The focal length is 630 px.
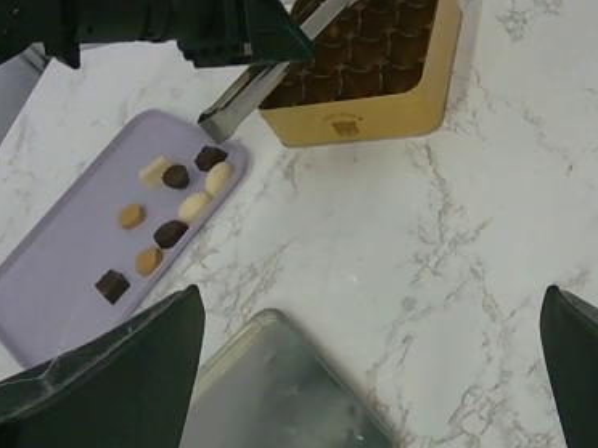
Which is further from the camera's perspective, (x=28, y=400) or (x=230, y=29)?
(x=230, y=29)

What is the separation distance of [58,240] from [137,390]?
0.691 m

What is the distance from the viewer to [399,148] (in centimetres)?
59.4

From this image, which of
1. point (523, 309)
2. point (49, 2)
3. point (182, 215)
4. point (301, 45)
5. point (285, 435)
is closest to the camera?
point (49, 2)

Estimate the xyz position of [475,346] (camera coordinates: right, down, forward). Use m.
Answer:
(0.131, 0.091, 0.455)

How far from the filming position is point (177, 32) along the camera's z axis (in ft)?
1.535

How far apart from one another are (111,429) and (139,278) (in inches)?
22.52

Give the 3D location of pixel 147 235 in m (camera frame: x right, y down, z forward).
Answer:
(-0.159, 0.012, 0.690)

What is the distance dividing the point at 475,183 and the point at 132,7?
301 mm

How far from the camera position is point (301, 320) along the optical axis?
542 millimetres

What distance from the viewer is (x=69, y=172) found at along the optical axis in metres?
0.833

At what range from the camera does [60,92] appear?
3.165ft

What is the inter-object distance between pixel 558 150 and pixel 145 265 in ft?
1.358

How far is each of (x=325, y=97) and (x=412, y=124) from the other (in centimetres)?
9.2

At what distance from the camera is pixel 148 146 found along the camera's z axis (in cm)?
77.8

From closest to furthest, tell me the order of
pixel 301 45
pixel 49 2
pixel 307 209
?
pixel 49 2, pixel 301 45, pixel 307 209

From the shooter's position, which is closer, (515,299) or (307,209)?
(515,299)

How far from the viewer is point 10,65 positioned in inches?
41.30

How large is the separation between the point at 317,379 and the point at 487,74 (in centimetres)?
33.0

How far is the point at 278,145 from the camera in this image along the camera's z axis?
67.7 centimetres

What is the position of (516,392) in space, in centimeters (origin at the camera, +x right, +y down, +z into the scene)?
(15.1, 11.7, 42.2)

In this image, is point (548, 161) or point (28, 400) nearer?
point (28, 400)

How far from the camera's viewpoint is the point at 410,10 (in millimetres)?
617
